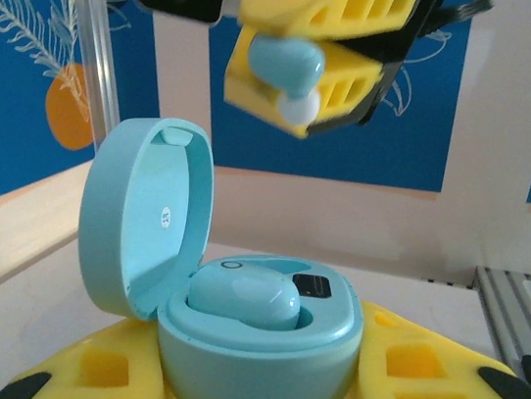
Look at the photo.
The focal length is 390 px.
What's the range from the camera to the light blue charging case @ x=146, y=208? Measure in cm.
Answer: In this image, the depth of the light blue charging case @ x=146, y=208 is roughly 8.2 cm.
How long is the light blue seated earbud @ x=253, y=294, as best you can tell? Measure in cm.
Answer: The estimated length of the light blue seated earbud @ x=253, y=294 is 2.1 cm.
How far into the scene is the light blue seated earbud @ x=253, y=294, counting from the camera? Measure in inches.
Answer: The z-distance from the camera to the light blue seated earbud @ x=253, y=294 is 2.6 in.
